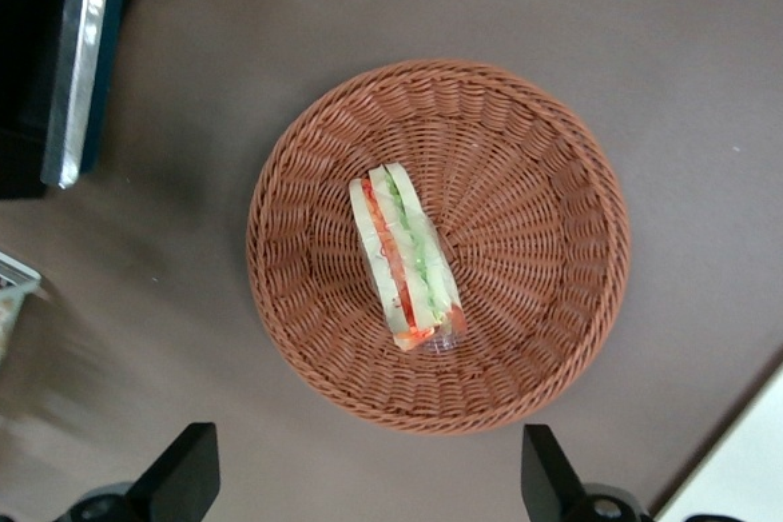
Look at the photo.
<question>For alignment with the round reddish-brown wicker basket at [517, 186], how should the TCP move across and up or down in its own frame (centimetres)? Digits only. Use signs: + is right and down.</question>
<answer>[9.8, -7.3]</answer>
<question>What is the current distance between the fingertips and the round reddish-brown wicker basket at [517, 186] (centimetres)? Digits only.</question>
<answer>29.5</answer>
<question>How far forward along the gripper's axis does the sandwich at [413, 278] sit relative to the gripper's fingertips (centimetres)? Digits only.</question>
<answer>19.0</answer>
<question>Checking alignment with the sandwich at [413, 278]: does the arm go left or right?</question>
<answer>right</answer>
